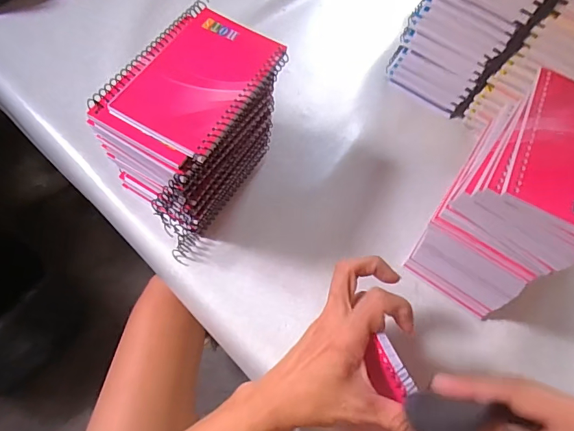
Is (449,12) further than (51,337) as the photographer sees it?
No

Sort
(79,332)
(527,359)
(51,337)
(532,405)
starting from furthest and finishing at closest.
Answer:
(79,332), (51,337), (527,359), (532,405)

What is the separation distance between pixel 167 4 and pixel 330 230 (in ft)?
1.183

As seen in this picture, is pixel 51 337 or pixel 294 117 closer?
pixel 294 117

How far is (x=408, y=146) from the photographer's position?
1.584 feet

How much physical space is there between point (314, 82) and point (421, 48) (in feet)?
0.387

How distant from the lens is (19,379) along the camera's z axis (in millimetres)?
864

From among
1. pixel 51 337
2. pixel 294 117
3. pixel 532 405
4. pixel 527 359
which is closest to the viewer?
pixel 532 405

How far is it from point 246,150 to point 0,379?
0.803 meters

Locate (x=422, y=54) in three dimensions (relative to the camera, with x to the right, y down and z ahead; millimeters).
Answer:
(144, -174, 479)

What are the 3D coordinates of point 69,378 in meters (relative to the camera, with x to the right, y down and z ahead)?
(-0.520, 0.387, 0.986)

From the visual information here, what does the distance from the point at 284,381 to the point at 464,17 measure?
0.368 meters

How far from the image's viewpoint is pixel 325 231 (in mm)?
416

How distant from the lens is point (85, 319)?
1.034m

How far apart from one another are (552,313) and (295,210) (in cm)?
25.5

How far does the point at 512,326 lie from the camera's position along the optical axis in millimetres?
400

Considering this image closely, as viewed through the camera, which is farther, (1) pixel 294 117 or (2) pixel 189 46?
(1) pixel 294 117

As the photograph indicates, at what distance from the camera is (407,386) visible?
0.287 metres

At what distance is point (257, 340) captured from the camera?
14.19 inches

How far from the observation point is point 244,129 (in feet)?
1.192

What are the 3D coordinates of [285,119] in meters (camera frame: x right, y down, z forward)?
(-0.003, -0.104, 0.463)

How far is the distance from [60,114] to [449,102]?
41.9 cm

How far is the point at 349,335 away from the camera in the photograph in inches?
11.65
